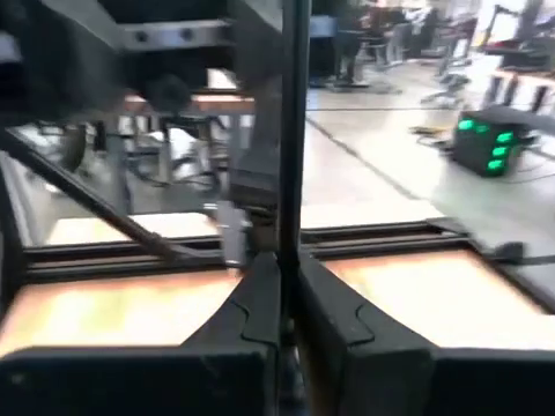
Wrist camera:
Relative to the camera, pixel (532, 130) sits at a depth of 3.269 metres.
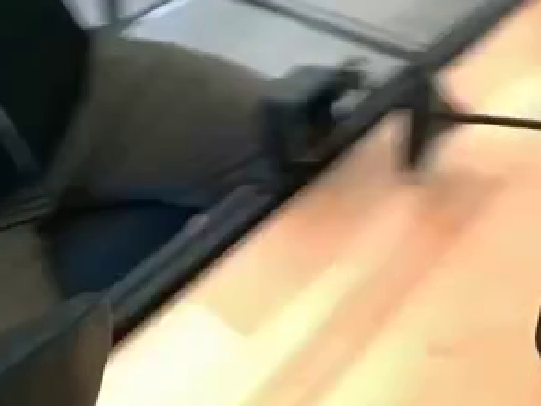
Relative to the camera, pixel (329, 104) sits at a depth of 0.364 metres.
